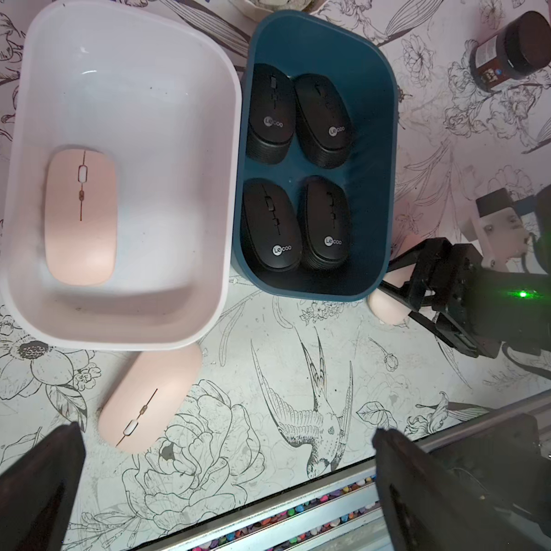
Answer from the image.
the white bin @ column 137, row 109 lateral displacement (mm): left by 91
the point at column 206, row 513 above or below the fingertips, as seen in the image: below
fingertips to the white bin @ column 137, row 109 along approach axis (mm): 274
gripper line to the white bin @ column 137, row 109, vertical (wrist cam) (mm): up by 83
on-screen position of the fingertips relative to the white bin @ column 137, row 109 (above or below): below
